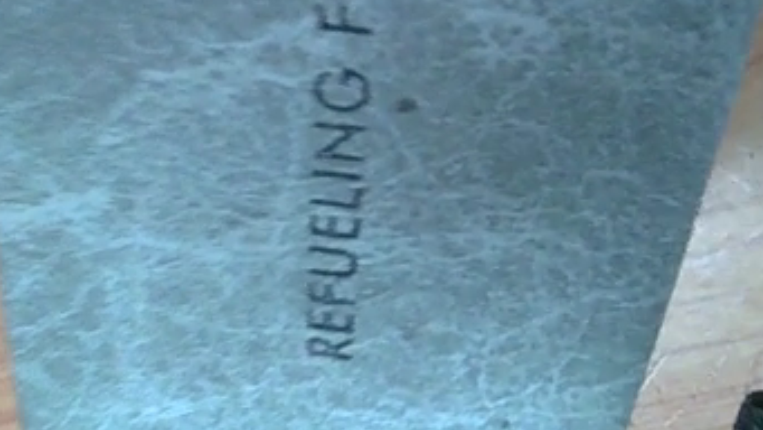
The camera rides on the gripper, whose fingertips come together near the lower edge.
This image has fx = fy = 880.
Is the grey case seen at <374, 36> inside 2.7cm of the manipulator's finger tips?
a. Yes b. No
b.

